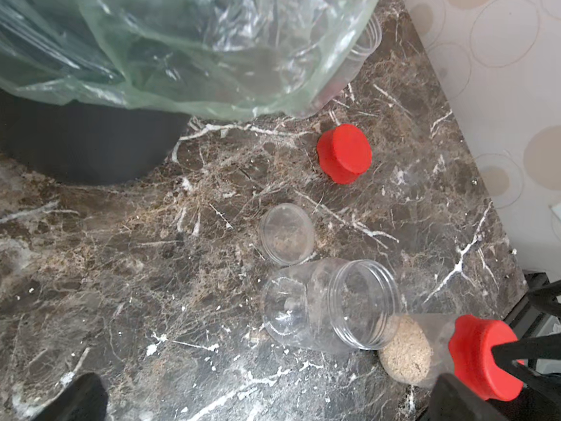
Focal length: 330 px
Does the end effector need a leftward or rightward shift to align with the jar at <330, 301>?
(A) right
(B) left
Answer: (A)
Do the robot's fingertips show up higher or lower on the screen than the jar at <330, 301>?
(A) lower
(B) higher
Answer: (A)
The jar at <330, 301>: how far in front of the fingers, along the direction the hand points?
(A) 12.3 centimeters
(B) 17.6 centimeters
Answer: (A)
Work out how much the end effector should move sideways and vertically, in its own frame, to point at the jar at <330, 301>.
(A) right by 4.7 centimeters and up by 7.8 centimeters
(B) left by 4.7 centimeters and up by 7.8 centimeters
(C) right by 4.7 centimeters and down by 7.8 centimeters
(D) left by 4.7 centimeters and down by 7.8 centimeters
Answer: (C)
